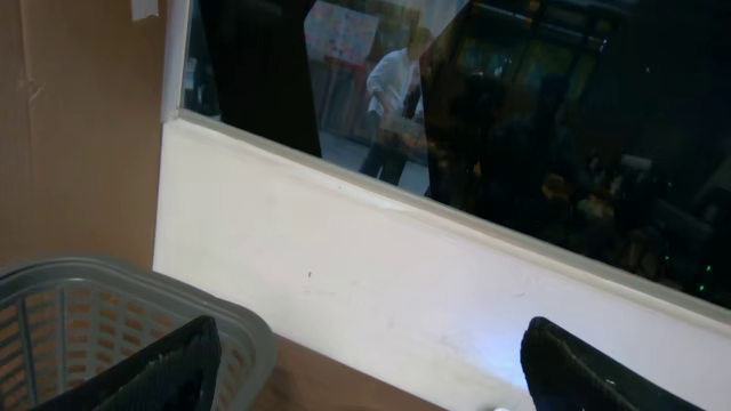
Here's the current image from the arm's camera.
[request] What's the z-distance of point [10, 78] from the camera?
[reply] 42.8 cm
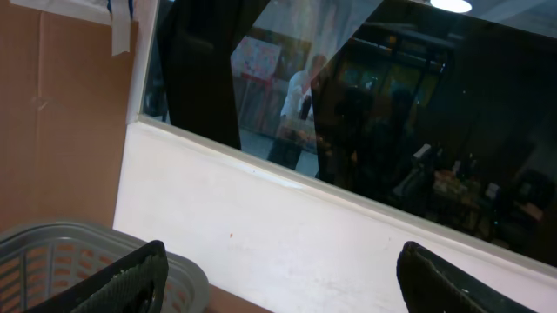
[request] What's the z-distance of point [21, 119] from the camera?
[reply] 47.3 cm
